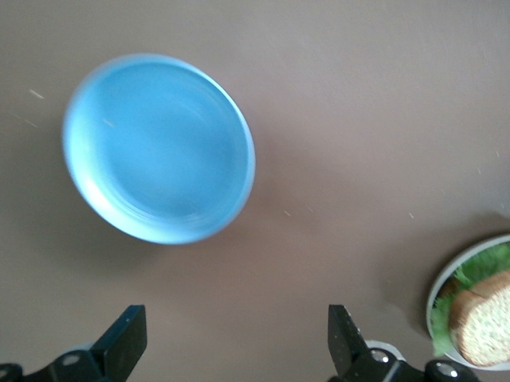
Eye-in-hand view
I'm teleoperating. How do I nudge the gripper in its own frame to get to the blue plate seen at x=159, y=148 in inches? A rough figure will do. Travel 4 inches left, 4 inches up and 7 inches forward.
